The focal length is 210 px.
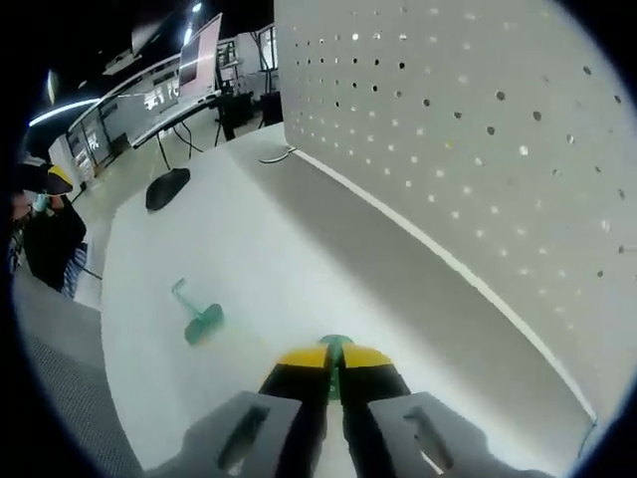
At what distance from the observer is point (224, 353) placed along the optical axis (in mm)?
132

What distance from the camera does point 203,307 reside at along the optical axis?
6.13 inches

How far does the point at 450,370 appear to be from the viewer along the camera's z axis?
0.388 ft

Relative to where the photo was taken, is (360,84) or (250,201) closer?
(360,84)

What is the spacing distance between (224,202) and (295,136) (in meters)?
0.15

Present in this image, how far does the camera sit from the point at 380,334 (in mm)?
143

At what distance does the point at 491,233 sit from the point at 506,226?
1.5 cm

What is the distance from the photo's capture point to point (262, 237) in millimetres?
206

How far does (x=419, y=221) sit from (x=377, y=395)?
0.534ft

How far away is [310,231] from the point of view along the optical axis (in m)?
0.21

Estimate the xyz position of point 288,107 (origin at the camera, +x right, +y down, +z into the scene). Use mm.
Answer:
(-65, -205, 262)

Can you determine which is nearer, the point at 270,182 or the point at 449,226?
the point at 449,226

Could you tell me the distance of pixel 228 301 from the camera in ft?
0.53

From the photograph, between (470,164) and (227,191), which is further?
(227,191)

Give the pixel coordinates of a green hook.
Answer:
(335,346)

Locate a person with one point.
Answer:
[45,234]

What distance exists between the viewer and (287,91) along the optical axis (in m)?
0.24

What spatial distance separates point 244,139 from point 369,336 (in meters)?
0.44

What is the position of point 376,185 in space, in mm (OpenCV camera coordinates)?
(47, -62, 212)

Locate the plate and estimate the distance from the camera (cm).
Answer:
(478, 149), 10.5 cm
